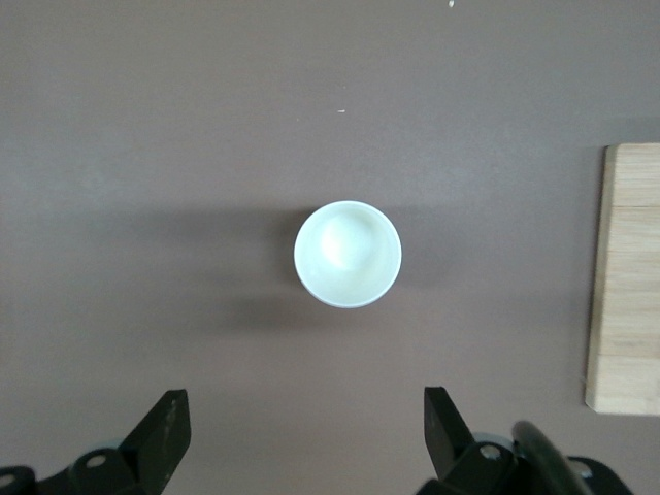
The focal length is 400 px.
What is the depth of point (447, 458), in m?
0.118
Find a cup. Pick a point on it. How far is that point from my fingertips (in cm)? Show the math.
Where the fingertips would meet: pixel (306, 394), depth ≈ 16.4 cm
Cup: pixel (349, 254), depth ≈ 36.3 cm
Forward = object depth − fingertip depth = 36.3 − 16.4 = 19.9 cm
Right of the fingertips ≈ 2.6 cm
Down from the fingertips ≈ -5.5 cm
Distance = √(forward² + right² + down²) = √(19.9² + 2.6² + (-5.5)²) = 20.8 cm
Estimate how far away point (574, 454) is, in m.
0.376
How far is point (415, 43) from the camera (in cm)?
34.0
